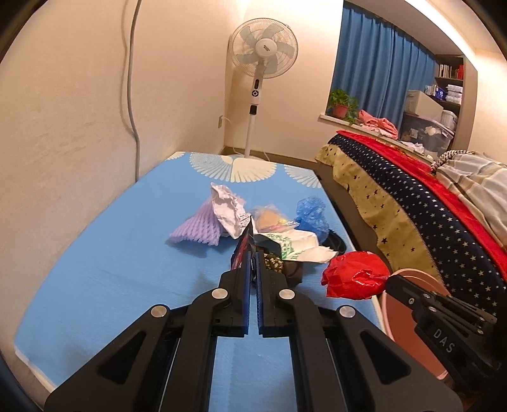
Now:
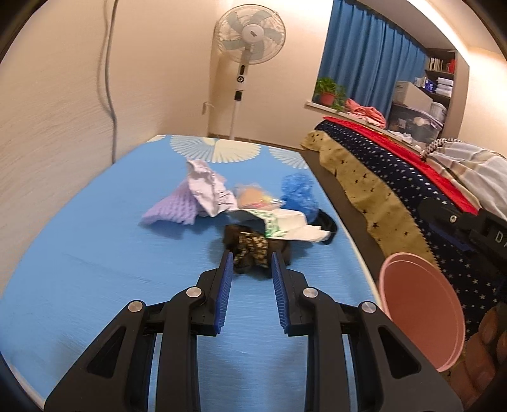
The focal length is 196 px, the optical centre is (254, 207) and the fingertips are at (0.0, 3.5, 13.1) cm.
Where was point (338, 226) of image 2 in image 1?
[346, 246]
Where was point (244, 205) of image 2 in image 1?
[262, 228]
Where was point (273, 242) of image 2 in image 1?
[287, 263]
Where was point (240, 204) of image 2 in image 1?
[258, 226]
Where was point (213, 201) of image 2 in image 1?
[235, 225]
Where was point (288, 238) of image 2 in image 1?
[300, 260]
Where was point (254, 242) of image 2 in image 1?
[271, 263]
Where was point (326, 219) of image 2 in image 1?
[336, 239]
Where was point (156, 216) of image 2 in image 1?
[183, 236]
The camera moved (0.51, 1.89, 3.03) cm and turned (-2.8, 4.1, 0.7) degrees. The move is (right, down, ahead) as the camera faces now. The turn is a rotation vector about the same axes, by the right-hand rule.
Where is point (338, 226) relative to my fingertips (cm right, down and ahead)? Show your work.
Match in image 1: (346, 246)
Lens distortion: small
Without the rotation = (346, 246) rotated by (2.8, -4.1, -0.7) degrees = (329, 234)
Disparity in x = 329 - 338 = -9 px, too small to triangulate
Depth by eye ≈ 27.5 cm
Right of the camera ≈ 12.7 cm
Down from the camera ≈ 2.9 cm
From the fingertips = (right, down, depth) - fingertips = (12.7, 2.9, 27.5) - (0.0, 3.5, 13.1) = (12.7, -0.6, 14.4) cm
Between the fingers? no
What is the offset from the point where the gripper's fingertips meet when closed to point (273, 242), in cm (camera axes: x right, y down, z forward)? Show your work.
Match in image 1: (287, 263)
Lens distortion: too large to triangulate
Depth by eye ≈ 19.9 cm
Right of the camera = (x - centre x) × depth / focal length = (273 - 254) × 19.9 / 196 = 1.9 cm
Down from the camera = (y - centre y) × depth / focal length = (242 - 207) × 19.9 / 196 = 3.6 cm
From the fingertips = (right, down, depth) - fingertips = (1.9, 3.6, 19.9) - (0.0, 3.5, 13.1) = (1.9, 0.1, 6.8) cm
Between the fingers? no
